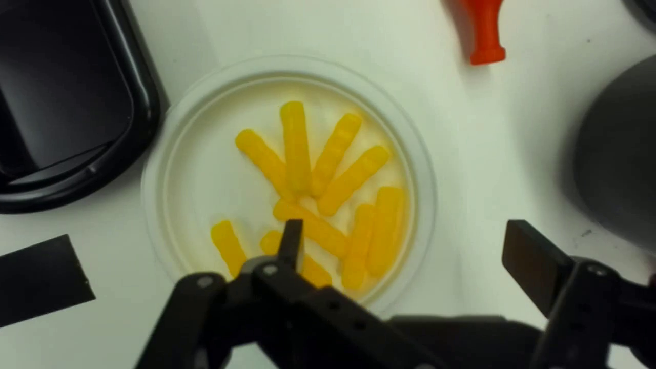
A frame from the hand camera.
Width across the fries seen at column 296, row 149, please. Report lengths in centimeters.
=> about 1.4 cm
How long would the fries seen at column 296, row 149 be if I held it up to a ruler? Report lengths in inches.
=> about 2.1 in
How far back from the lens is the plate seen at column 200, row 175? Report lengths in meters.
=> about 0.238 m
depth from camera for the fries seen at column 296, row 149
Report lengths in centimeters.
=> about 22.0 cm
